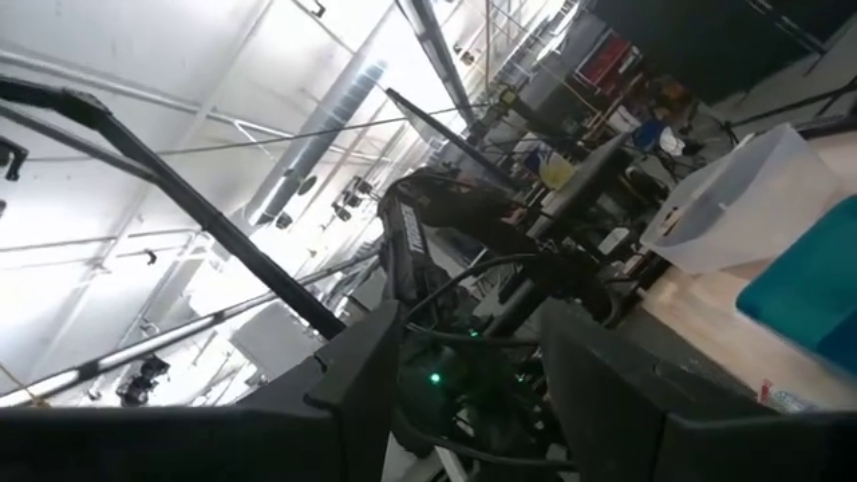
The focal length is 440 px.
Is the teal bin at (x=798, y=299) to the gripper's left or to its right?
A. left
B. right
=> B.
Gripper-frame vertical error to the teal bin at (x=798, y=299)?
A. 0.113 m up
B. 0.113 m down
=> B.
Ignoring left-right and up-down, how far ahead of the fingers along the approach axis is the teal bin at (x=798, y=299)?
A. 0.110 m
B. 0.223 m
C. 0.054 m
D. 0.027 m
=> B.
